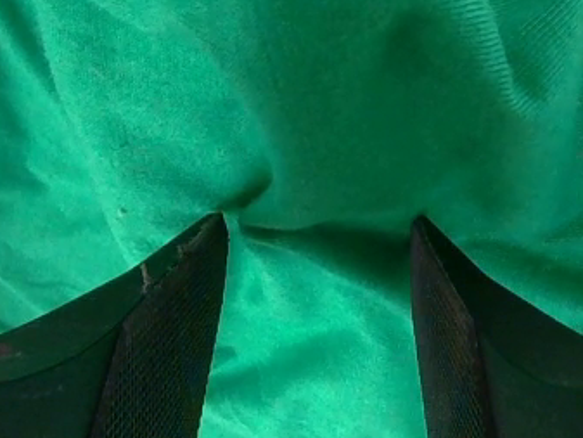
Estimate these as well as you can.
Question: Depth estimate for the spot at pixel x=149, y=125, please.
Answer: approx. 14.0 centimeters

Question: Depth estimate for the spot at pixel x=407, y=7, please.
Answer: approx. 10.4 centimeters

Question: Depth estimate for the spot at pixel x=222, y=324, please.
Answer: approx. 21.2 centimeters

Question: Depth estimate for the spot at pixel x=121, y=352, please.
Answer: approx. 8.6 centimeters

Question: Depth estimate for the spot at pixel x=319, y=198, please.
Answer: approx. 13.7 centimeters

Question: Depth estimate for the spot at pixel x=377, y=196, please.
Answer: approx. 13.6 centimeters

